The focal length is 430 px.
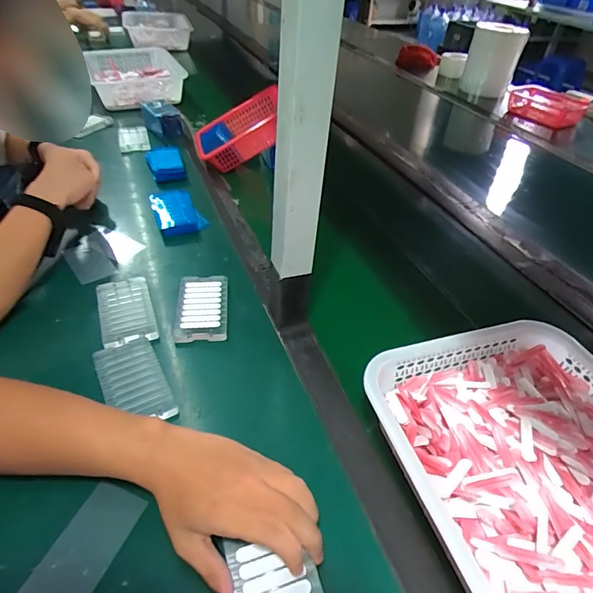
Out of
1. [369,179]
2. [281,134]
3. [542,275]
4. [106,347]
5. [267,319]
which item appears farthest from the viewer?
[369,179]

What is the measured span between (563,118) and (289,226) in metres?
1.260

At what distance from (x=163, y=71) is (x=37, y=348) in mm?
1012

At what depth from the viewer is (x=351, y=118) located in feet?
4.136

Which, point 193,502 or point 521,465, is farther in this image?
point 521,465

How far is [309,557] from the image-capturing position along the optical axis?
34.9cm

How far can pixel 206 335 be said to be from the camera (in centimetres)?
56.3

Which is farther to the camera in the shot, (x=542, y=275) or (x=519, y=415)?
(x=542, y=275)

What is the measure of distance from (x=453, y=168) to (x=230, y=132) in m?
1.174

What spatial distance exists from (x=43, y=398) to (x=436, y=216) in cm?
73.3

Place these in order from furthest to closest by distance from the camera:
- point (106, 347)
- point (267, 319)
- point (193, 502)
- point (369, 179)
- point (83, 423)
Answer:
point (369, 179)
point (267, 319)
point (106, 347)
point (83, 423)
point (193, 502)

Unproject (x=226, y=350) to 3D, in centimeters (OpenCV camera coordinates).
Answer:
(-9.0, 7.0, 55.3)

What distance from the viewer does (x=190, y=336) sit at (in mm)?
559

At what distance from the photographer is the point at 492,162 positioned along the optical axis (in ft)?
5.832

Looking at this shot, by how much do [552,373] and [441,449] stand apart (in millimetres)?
193

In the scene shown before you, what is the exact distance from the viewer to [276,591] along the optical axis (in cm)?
33.6

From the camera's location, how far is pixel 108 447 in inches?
14.63

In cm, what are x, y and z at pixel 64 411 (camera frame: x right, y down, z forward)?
(-20.6, 10.3, 38.2)

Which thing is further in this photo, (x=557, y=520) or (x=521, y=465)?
(x=521, y=465)

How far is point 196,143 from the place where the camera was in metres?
0.982

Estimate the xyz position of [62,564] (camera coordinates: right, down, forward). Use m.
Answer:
(-0.198, 0.227, 0.363)

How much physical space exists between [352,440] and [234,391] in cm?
14.6

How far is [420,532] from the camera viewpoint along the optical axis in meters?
0.395
